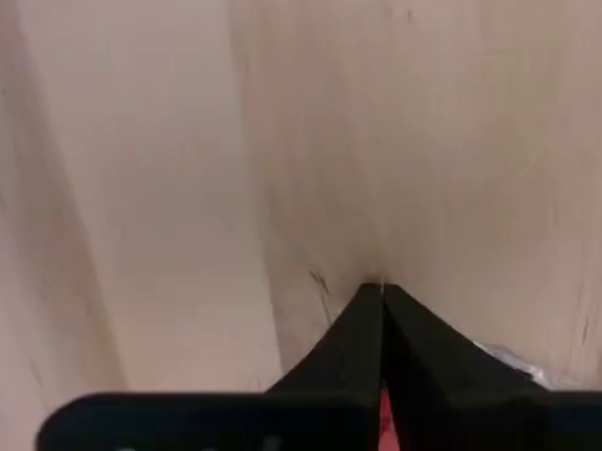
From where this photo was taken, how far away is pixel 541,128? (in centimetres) Looks like 9.9 cm.
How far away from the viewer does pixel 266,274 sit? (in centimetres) Roughly 11.5 cm.
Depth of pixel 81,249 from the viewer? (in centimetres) It's about 11.5 cm away.
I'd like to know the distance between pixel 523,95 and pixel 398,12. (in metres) That's roughly 0.035 m.
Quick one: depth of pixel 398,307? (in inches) It's about 3.4 in away.
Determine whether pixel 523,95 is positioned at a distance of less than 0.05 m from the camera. no
